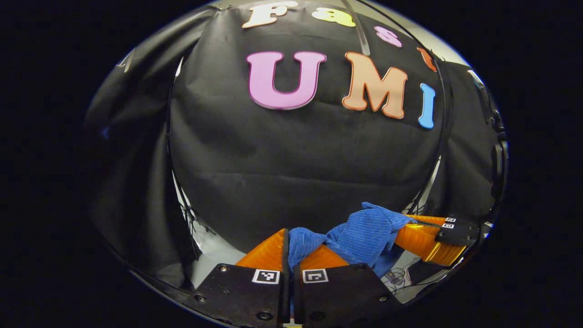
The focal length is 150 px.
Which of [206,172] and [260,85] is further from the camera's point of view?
[206,172]

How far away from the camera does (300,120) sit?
0.495 metres

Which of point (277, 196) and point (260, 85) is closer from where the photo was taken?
point (260, 85)

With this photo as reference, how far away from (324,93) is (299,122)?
159 mm

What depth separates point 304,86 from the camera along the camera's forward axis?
1.491 ft

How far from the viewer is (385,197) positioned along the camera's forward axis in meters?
0.565

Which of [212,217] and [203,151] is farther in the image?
[212,217]

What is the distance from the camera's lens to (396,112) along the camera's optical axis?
46.3 centimetres

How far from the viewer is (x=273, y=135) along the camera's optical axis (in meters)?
0.513

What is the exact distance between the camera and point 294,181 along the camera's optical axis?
22.30 inches

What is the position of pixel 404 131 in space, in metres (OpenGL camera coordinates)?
(0.507, 0.168, -0.485)

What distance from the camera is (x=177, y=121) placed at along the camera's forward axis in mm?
438

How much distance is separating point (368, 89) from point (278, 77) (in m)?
0.347

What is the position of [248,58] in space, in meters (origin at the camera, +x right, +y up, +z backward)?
(-0.163, 0.473, -0.401)

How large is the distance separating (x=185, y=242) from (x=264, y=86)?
0.962 metres

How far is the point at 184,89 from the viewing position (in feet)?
1.303

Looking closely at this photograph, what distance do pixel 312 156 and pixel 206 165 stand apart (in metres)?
0.426

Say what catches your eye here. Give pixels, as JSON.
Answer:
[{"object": "blue ribbed garment", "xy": [360, 234]}, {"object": "black clothes-rail post", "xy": [430, 182]}]
